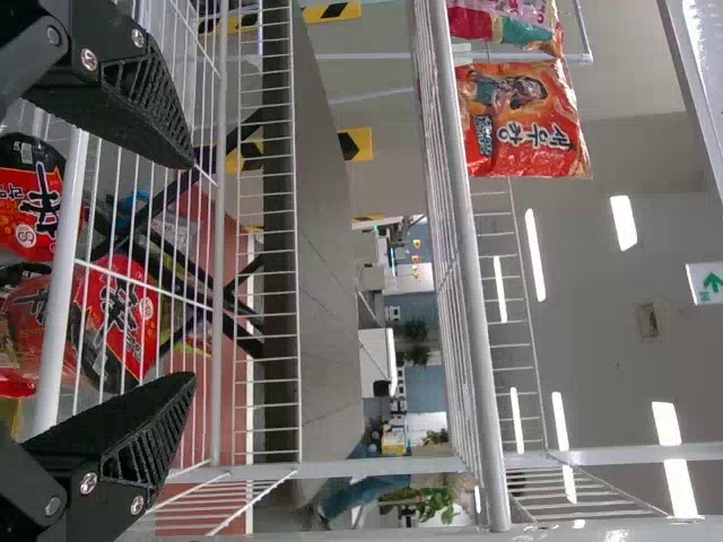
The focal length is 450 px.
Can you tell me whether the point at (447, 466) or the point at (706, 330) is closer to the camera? The point at (447, 466)
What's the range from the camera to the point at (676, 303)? 222 cm
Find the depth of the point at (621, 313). 225 cm
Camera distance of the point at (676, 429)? 214 cm
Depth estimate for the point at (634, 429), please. 217 cm
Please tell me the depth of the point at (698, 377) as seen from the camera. 213 cm
